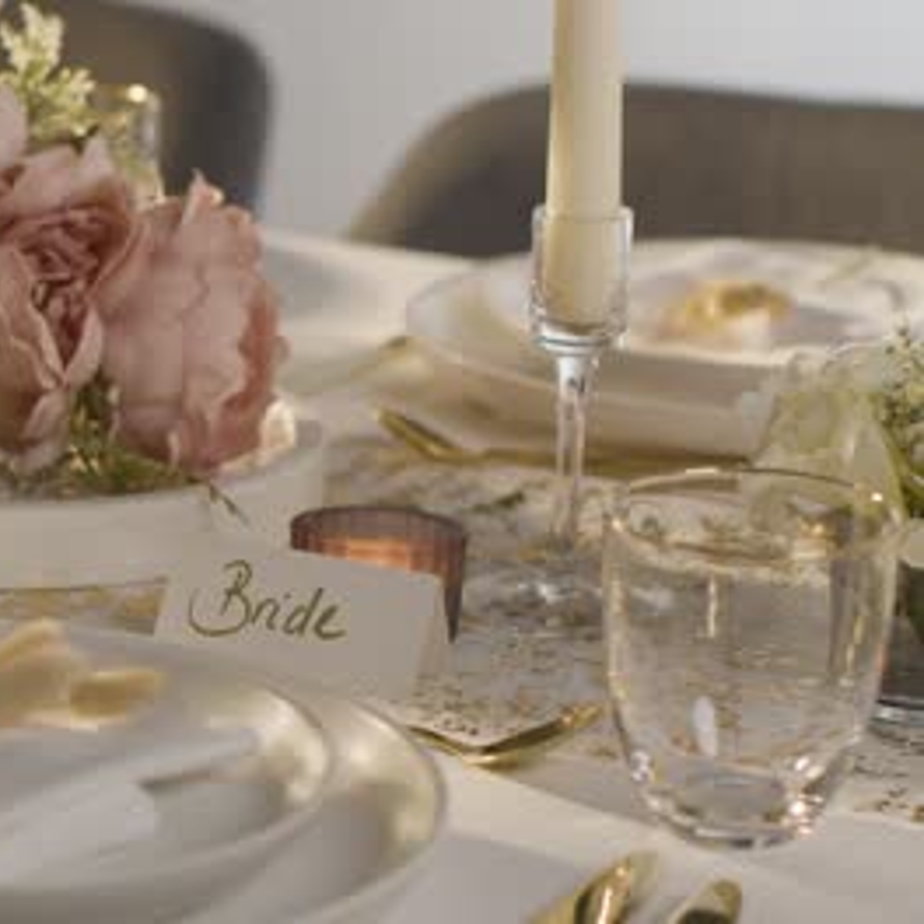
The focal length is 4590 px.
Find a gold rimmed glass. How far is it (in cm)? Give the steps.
Location: (747, 642)
Opposite edges: (726, 845), (761, 470)
Apparent span = sqrt((761 - 726)^2 + (845 - 470)^2) = 377 px
Actual span: about 10.7 cm
Distance = focal length * actual span / apparent span = 4590 * 10.7 / 377 = 130.3 cm
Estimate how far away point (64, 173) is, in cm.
154.6
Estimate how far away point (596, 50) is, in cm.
152.1
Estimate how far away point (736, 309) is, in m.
1.849
